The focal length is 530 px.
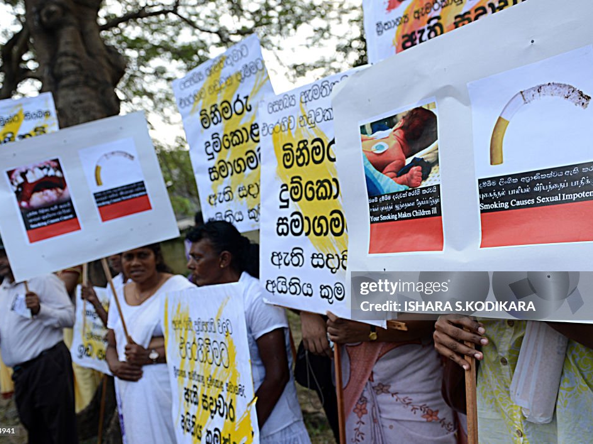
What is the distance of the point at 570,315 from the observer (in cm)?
117

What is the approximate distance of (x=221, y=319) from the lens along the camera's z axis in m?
2.27

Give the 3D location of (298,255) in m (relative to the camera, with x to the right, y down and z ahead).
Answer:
(0.01, 0.14, 2.17)

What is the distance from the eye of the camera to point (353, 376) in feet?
7.41

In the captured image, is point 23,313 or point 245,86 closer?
point 245,86

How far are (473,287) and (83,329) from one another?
11.7ft

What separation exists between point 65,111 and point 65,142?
7.90ft

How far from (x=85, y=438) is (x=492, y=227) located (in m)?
4.87

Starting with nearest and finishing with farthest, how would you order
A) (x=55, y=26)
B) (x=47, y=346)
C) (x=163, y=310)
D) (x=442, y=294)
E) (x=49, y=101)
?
(x=442, y=294) → (x=163, y=310) → (x=49, y=101) → (x=47, y=346) → (x=55, y=26)

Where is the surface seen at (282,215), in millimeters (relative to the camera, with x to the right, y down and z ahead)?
(-59, -27, 2234)

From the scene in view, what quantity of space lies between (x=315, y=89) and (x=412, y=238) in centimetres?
88

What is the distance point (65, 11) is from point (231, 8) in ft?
10.2

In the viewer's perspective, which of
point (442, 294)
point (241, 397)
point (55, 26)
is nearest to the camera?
point (442, 294)

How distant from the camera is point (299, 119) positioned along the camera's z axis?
2.17 meters

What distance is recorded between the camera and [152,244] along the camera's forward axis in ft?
10.6

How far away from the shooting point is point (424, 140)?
4.82ft

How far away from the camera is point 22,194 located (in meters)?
2.86

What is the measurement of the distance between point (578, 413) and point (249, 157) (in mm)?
1824

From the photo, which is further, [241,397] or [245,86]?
[245,86]

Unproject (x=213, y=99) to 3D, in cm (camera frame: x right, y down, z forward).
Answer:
(-45, -67, 289)

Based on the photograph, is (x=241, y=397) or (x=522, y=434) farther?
(x=241, y=397)

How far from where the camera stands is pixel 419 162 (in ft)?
4.86

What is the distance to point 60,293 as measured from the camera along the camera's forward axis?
4224 millimetres
